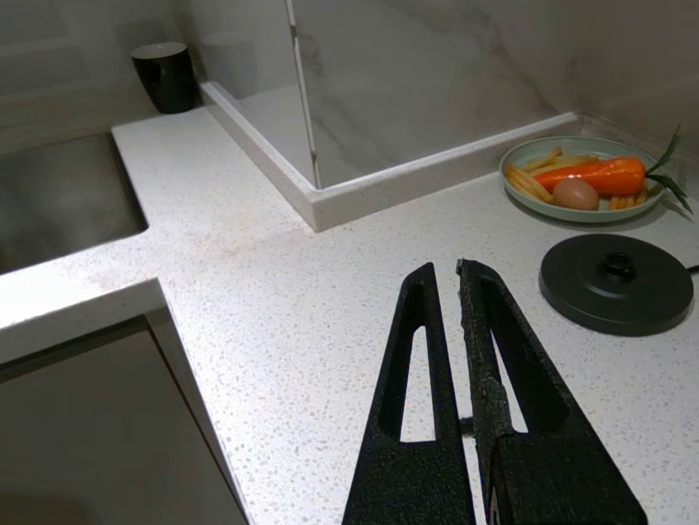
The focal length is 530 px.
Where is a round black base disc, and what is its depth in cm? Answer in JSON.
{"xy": [615, 281], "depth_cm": 47.4}
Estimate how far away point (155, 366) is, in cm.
60.6
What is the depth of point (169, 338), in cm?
59.4
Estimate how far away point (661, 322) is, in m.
0.44
